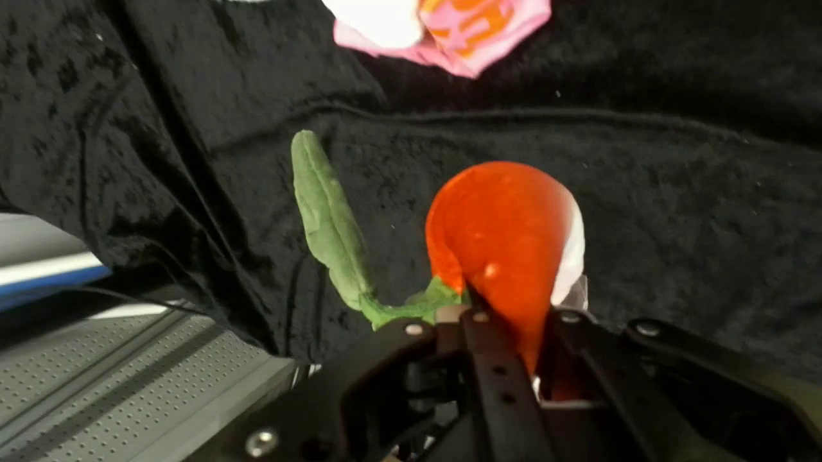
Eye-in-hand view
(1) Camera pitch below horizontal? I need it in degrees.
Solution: about 64 degrees
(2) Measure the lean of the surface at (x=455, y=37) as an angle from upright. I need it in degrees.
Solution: about 12 degrees
